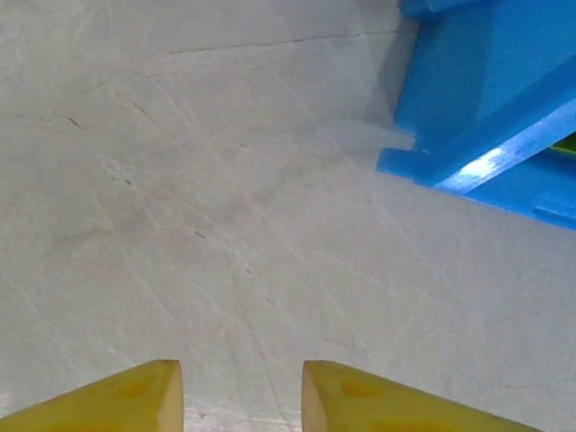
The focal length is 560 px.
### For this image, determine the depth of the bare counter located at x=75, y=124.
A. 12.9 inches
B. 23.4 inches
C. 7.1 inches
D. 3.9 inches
C. 7.1 inches

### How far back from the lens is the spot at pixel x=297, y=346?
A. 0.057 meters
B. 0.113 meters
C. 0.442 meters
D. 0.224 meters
D. 0.224 meters

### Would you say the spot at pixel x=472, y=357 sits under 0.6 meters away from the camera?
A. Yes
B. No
A. Yes

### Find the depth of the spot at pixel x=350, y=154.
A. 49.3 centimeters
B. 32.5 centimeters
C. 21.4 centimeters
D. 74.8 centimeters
C. 21.4 centimeters

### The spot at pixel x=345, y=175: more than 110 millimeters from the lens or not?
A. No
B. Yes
B. Yes

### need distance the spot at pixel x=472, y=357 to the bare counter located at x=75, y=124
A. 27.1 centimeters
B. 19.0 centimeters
B. 19.0 centimeters

